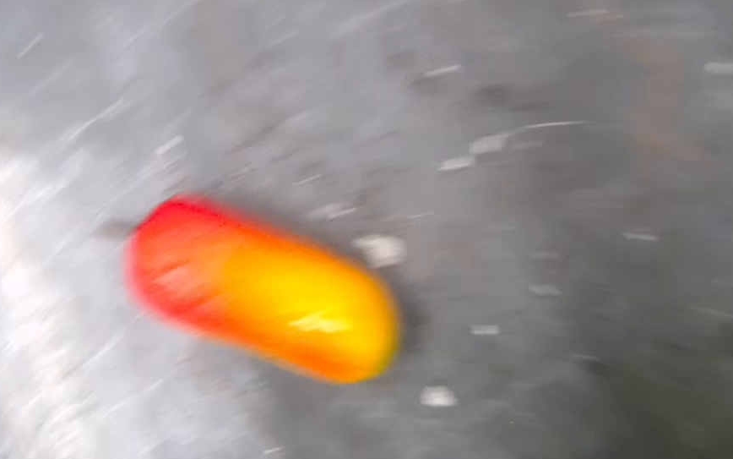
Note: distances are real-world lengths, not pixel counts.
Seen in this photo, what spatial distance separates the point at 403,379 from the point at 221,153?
0.09 metres

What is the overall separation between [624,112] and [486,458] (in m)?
0.12

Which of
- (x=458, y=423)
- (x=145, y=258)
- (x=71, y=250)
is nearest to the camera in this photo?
(x=145, y=258)

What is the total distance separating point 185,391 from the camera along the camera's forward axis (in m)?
0.18

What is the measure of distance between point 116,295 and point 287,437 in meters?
0.07

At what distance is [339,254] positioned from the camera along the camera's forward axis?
0.19 meters

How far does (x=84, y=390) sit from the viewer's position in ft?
0.58

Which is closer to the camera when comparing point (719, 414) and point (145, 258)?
point (145, 258)

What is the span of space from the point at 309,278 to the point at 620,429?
0.13 m

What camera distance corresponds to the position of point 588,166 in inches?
8.25

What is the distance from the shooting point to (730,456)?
0.22 m

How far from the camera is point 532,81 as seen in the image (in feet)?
0.68

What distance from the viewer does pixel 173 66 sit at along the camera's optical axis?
18.6cm

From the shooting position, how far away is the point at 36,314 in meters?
0.17

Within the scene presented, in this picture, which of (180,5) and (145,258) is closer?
(145,258)

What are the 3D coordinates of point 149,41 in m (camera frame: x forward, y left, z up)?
(0.185, 0.072, 0.057)

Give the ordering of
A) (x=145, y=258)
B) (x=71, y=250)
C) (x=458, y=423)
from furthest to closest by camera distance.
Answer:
(x=458, y=423) > (x=71, y=250) > (x=145, y=258)

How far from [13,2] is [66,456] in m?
0.14

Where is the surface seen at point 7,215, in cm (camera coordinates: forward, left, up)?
(17.5, 11.6, 0.4)

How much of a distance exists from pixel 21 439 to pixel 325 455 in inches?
3.88

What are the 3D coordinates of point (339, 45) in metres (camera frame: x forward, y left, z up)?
(0.196, 0.010, 0.058)

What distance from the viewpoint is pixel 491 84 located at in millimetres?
205

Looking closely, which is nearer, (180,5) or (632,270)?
(180,5)
